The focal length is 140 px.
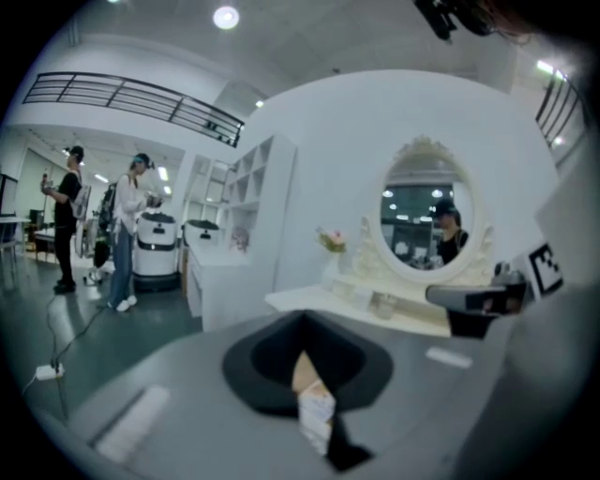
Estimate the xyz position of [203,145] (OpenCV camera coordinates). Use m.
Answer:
(-1.904, -1.861, 2.150)

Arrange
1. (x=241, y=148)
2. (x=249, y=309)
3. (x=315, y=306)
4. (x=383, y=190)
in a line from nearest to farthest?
1. (x=315, y=306)
2. (x=383, y=190)
3. (x=249, y=309)
4. (x=241, y=148)

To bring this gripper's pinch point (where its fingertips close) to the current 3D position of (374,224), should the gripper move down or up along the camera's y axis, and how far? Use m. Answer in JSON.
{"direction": "up", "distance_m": 0.130}

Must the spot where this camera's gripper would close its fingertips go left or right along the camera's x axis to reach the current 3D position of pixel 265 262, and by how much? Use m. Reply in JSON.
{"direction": "left", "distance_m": 0.287}

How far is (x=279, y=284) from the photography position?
1126 mm

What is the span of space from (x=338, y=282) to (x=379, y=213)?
39.5 cm

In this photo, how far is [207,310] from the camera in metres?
0.789

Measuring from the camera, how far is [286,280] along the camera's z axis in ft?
3.548

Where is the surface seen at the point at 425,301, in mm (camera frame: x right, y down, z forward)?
(445, 220, 385)

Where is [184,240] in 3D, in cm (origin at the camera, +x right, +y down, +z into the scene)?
(-171.5, 0.5, 173.7)

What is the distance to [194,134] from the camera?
1.977 m

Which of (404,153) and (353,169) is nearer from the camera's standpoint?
(404,153)

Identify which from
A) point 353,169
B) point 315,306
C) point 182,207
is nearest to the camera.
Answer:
point 315,306

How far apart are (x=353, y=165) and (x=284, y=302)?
84.8 centimetres

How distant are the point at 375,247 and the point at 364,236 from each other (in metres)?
0.081

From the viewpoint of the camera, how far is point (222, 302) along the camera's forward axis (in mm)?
870

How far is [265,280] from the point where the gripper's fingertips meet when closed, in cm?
108.8

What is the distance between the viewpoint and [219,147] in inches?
93.96

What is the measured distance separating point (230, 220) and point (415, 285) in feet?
5.457

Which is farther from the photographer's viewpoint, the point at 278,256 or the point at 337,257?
the point at 278,256

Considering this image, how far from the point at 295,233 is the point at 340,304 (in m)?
0.646

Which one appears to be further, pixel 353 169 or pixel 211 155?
pixel 211 155

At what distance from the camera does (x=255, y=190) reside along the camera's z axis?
120.2 cm

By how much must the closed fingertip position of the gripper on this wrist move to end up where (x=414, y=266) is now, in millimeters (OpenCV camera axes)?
(493, 64, 407)

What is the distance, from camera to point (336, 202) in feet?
2.792

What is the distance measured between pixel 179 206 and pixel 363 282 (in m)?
2.974

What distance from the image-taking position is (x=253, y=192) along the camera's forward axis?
3.903 ft
